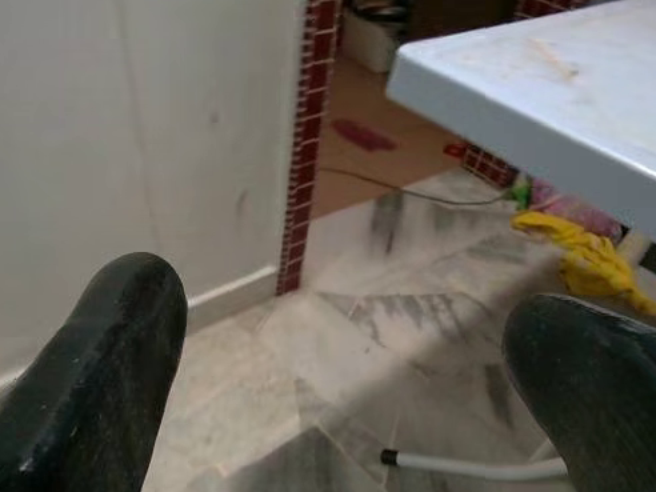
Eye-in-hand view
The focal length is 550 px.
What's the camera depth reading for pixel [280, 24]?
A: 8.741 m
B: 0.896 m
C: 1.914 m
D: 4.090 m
B
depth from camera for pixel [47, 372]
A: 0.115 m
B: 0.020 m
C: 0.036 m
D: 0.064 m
D
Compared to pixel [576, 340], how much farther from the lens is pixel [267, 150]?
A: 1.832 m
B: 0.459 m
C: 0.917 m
C
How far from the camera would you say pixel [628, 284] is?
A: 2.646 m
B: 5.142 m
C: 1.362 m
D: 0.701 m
C
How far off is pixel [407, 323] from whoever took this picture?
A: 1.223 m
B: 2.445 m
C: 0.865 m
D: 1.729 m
A
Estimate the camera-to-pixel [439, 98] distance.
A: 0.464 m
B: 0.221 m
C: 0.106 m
A
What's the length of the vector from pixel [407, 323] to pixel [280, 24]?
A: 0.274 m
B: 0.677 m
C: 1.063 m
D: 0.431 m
B
